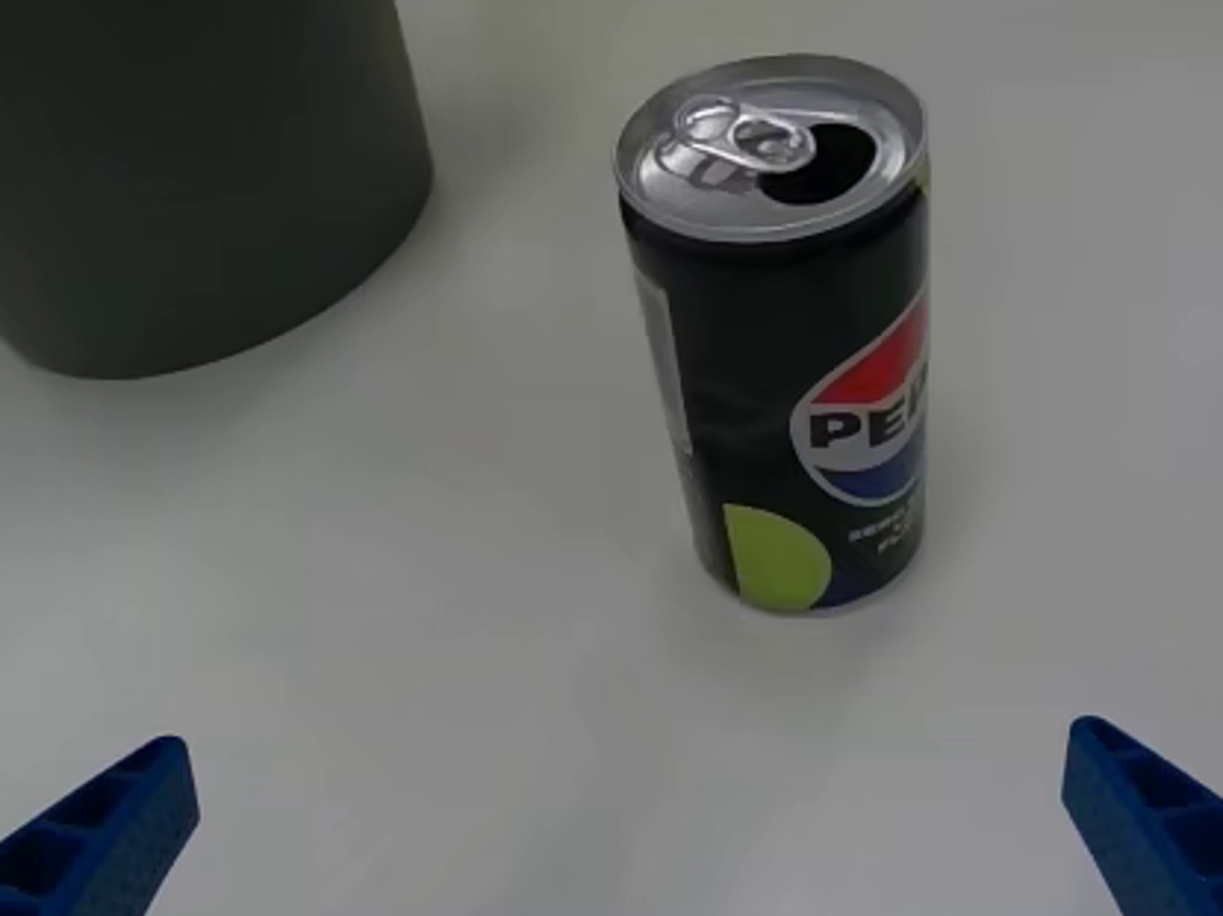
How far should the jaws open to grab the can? 49 mm
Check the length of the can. 111 mm
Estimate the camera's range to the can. 178 mm
